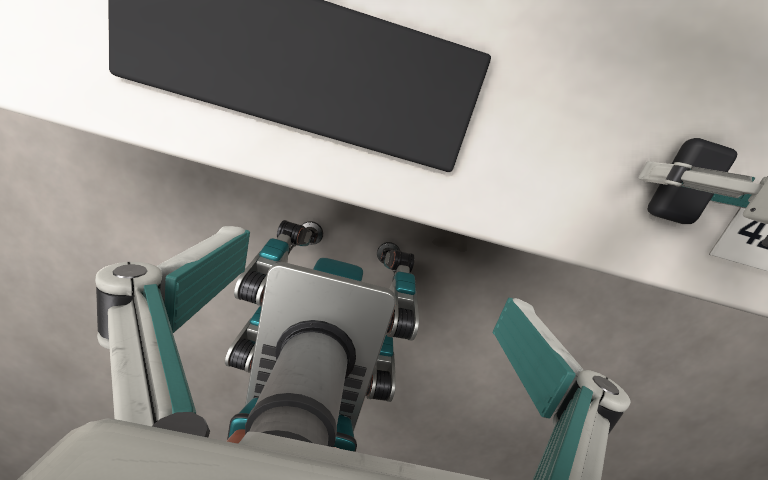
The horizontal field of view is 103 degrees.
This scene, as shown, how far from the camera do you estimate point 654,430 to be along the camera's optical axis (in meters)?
1.573

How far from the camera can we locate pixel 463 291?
52.04 inches

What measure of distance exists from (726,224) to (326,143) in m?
0.599

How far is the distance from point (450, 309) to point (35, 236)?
1.754 metres

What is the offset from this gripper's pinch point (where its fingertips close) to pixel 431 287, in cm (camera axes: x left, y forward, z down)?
(-20.8, 114.6, 18.0)

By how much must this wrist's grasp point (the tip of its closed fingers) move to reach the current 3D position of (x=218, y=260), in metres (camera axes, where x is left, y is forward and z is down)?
(0.068, -0.038, -0.015)

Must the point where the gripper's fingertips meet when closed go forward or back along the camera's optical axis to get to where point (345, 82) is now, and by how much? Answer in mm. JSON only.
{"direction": "forward", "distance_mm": 215}

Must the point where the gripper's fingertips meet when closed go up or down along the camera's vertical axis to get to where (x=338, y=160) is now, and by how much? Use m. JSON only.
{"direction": "up", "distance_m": 0.136}

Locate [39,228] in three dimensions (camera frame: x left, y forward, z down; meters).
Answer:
(1.399, 1.242, -0.047)

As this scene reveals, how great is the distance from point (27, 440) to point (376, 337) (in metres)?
2.233

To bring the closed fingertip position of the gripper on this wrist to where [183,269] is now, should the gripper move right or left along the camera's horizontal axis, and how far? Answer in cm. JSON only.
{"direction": "left", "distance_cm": 7.0}

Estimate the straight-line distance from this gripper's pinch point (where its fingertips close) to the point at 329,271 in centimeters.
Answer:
61.1

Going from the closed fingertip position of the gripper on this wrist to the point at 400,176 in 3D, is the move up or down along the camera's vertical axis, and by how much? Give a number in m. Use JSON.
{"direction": "up", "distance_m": 0.115}

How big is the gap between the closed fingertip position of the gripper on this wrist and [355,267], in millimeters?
663

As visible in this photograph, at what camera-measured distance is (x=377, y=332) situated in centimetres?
73.7

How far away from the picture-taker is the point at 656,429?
157.0 cm

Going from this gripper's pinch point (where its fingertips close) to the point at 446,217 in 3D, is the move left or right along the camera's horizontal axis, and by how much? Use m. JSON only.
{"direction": "right", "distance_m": 0.096}

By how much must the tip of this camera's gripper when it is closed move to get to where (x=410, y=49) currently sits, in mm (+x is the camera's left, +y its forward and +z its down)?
(-36, 202, -256)

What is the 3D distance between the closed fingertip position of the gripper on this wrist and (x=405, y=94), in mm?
304

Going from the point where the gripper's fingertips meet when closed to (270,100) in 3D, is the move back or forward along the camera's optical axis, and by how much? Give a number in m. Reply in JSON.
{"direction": "forward", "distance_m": 0.222}
